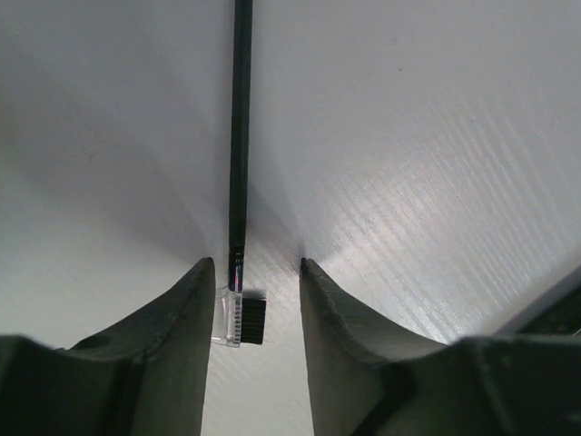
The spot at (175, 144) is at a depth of 0.129 metres.
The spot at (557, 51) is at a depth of 0.124 metres.
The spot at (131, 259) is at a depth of 0.146 metres.
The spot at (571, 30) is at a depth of 0.122 metres.
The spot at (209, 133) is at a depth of 0.128 metres.
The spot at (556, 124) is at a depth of 0.134 metres.
